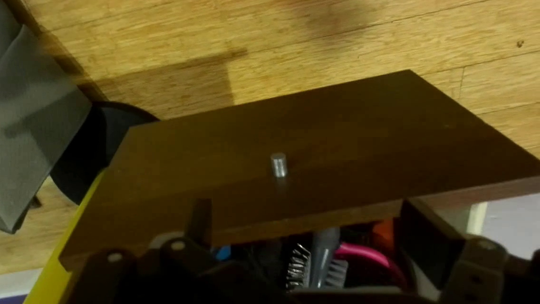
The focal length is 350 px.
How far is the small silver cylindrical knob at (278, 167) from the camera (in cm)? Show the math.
Physical size ≈ 2.1 cm
Endpoints: (277, 152), (280, 177)
Apparent size = √((280 − 277)² + (177 − 152)²) = 25 px
Distance from the camera = focal length × physical size / apparent size = 350 × 2.1 / 25 = 29.4 cm
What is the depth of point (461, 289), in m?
0.09
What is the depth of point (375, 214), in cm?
24.3
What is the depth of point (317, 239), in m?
0.37
